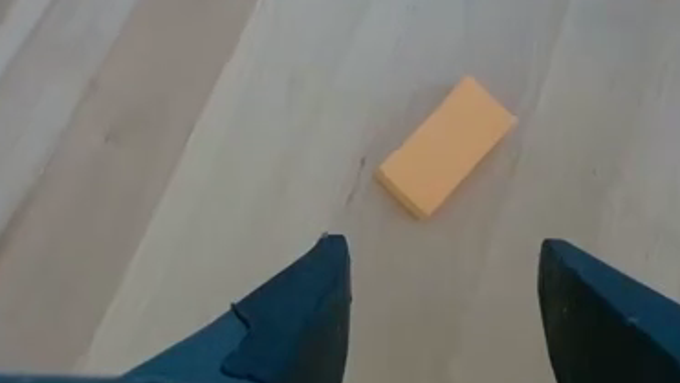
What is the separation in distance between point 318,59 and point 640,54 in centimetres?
16.6

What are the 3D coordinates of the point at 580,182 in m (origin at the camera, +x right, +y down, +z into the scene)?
(0.115, -0.004, 0.275)

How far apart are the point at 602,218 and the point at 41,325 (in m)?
0.25

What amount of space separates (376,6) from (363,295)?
0.14m

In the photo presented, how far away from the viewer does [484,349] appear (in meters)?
0.26

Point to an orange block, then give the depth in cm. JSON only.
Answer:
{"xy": [446, 147], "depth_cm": 26.0}

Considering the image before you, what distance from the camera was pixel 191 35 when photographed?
0.27 m

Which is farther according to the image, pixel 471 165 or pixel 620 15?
pixel 620 15

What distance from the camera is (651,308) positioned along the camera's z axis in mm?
75

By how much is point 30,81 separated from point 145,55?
0.158 feet

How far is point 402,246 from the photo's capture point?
0.862ft

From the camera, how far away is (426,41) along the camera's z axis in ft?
0.92

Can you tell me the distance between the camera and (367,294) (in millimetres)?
258

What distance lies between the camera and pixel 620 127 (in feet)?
0.93

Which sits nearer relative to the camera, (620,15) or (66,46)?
(66,46)

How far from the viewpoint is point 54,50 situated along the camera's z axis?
0.27m

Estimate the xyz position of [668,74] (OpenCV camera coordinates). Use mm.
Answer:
(170, -61, 290)
